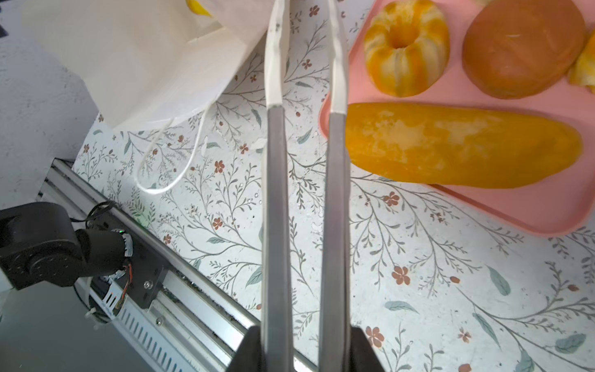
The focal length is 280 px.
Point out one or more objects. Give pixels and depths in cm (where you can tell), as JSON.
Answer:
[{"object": "long loaf", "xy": [461, 149], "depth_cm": 22.7}, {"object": "ring", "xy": [406, 44]}, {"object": "metal rail", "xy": [171, 300], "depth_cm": 39.3}]

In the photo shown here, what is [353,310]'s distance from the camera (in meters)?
0.29

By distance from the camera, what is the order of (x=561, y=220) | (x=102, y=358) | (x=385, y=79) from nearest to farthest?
1. (x=561, y=220)
2. (x=385, y=79)
3. (x=102, y=358)

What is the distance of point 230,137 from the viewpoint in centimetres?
40.9

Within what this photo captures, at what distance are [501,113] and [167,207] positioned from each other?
436mm

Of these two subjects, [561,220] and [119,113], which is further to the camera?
[119,113]

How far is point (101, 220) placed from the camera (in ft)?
1.56

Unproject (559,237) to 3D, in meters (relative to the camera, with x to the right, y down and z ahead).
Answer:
(0.227, 0.042, 0.229)

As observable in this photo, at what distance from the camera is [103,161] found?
1.730ft

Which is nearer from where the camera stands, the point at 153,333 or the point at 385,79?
the point at 385,79

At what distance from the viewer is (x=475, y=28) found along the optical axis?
10.14 inches

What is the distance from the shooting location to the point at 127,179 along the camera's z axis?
0.49m

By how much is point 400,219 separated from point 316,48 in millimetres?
244

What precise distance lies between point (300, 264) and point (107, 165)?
0.42 metres

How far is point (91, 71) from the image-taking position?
11.81 inches

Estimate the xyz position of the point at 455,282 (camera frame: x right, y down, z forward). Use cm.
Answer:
(15.0, 8.6, 25.4)

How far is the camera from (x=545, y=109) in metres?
0.25
